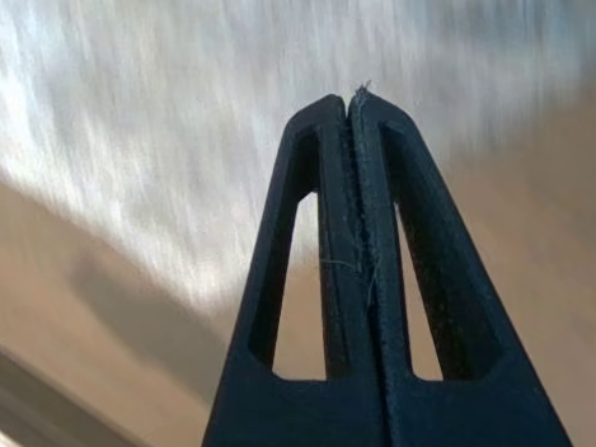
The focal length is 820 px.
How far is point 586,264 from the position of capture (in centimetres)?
20.5

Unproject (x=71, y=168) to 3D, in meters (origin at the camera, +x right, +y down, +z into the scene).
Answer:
(-0.086, -0.021, 0.307)

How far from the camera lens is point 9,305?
57.2 centimetres

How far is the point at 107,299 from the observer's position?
0.448 meters

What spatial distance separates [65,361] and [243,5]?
0.470 m

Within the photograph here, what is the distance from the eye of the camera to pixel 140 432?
67.6cm

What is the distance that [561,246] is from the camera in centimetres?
20.4

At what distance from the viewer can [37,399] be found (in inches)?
26.98

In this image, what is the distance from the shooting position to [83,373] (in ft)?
2.004

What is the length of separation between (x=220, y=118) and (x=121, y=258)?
17.3 centimetres

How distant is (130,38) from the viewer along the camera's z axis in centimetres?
22.5

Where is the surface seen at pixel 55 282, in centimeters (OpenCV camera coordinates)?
(-13.9, 3.3, 47.1)

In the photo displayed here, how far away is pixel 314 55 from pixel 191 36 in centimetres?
3.7

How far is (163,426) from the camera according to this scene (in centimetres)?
62.5

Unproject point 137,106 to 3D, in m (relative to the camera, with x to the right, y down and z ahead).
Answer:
(-0.050, -0.036, 0.251)
